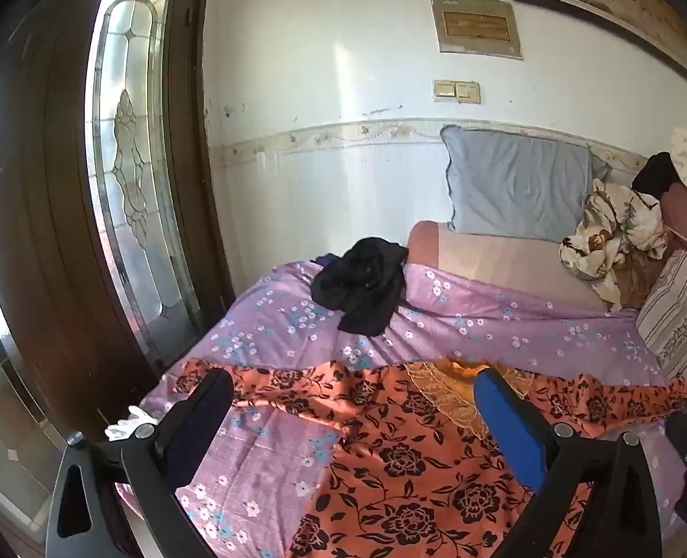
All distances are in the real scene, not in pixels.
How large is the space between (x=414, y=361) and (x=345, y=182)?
738 millimetres

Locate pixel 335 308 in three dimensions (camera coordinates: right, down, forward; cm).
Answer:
(-2.1, 8.2, 79.3)

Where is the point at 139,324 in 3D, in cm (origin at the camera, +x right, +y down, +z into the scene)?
(-73.3, 15.4, 81.9)

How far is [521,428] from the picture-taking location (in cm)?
6.5

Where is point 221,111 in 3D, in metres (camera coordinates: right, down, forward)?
(-0.565, -0.776, 1.063)

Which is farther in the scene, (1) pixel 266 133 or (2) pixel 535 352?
(1) pixel 266 133

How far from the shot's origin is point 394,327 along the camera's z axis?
2.433ft

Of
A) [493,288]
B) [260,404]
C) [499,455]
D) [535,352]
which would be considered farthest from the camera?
[493,288]

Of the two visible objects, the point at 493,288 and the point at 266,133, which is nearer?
the point at 493,288

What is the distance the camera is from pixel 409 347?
66.7cm

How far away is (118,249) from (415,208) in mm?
1072

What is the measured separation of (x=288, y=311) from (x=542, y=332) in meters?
0.750

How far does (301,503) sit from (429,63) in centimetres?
126.7

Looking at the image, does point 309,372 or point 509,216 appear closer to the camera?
point 309,372

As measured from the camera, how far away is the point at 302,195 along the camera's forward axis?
3.738 ft

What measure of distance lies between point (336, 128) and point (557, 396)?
1096mm

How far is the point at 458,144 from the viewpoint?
810mm

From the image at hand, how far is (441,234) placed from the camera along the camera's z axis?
884 millimetres

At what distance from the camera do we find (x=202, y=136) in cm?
100.5

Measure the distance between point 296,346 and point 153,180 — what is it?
2.640 feet

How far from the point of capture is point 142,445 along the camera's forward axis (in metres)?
0.054

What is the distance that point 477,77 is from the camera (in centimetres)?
75.1

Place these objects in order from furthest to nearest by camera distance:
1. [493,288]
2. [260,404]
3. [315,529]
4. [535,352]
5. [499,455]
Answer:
[493,288] > [535,352] > [260,404] > [499,455] > [315,529]
